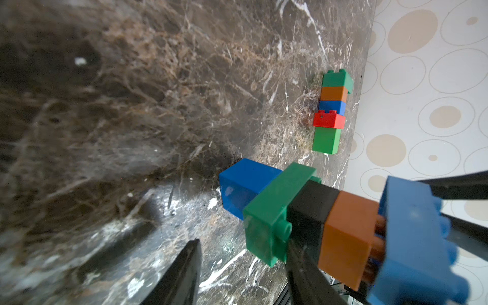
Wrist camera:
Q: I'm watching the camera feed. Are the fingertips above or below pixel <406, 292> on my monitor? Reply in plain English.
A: The fingertips appear above pixel <406, 292> in the 2D image.
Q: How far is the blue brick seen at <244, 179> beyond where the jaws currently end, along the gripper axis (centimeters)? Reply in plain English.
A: The forward distance from the fingertips along the gripper's pointing direction to the blue brick seen at <244, 179> is 3.9 centimetres.
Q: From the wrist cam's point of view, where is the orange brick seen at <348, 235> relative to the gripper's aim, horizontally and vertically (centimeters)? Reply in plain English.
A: In the wrist camera view, aligning the jaws with the orange brick seen at <348, 235> takes a move of 4.8 centimetres right and 2.2 centimetres up.
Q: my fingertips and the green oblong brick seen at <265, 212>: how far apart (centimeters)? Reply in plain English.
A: The green oblong brick seen at <265, 212> sits 2.4 centimetres from the gripper's fingertips.
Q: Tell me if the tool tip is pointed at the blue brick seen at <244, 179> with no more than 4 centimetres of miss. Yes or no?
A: Yes
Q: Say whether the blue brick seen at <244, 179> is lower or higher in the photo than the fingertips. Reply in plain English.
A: In the photo, the blue brick seen at <244, 179> appears higher than the fingertips.
